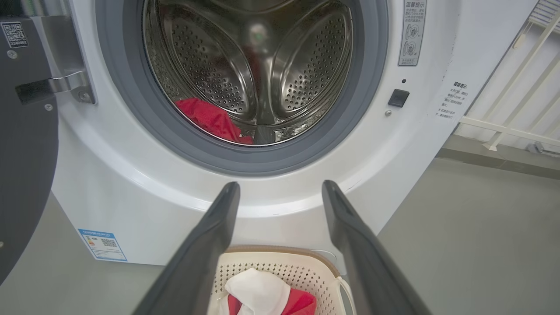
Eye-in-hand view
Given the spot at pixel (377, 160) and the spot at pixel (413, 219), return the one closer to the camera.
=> The spot at pixel (377, 160).
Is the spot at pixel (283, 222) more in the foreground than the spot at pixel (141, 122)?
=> Nope.
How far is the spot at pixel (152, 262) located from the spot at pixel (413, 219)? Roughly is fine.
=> 0.91m.
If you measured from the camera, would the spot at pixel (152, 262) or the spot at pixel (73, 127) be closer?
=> The spot at pixel (73, 127).
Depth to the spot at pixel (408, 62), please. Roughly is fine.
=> 0.26m.
